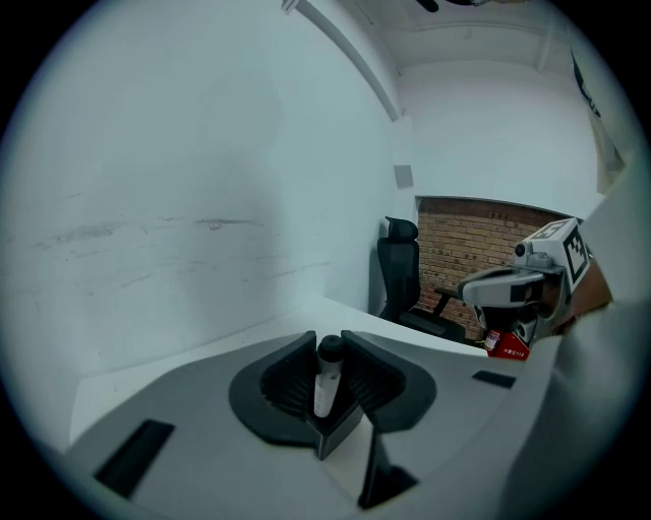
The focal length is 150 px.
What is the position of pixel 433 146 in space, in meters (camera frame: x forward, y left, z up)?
(1.023, -0.970, 1.019)

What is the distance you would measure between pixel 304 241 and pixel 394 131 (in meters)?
1.399

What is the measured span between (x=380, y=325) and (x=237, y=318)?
41.3cm

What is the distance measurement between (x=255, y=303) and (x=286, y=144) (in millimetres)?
463

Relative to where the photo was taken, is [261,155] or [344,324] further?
[344,324]

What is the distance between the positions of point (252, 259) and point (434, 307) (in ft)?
5.708

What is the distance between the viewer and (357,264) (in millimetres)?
826

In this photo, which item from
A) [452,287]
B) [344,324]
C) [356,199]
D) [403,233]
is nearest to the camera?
[344,324]

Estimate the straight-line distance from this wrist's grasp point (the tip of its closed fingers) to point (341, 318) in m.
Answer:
0.387

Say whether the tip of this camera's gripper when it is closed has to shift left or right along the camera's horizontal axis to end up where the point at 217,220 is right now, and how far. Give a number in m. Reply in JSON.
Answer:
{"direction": "left", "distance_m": 0.245}

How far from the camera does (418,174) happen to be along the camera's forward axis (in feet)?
3.817

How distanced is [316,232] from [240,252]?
0.904ft

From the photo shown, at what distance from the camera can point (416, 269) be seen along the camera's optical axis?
111.8cm

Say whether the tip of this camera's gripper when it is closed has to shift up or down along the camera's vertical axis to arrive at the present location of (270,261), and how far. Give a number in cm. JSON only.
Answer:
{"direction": "up", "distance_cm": 4.7}

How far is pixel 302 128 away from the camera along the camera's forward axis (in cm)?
40.4

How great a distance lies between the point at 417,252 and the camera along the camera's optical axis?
3.731 feet

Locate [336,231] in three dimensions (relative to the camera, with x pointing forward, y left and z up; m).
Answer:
(0.628, -0.041, 0.118)

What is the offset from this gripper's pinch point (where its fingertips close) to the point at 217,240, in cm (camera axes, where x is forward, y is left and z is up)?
(18.5, 24.8, 9.6)

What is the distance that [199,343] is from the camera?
27.6 centimetres

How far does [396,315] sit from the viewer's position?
3.104 ft

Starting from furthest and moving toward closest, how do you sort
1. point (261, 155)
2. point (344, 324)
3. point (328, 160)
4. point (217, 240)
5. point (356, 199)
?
point (356, 199)
point (328, 160)
point (344, 324)
point (261, 155)
point (217, 240)

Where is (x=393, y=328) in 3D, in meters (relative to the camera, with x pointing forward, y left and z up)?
(0.420, -0.203, -0.211)

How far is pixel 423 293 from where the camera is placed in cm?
144.3

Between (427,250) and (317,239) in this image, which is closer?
(317,239)

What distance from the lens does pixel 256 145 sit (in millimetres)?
315

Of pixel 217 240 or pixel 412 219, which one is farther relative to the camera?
pixel 412 219

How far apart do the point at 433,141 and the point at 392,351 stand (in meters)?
1.740
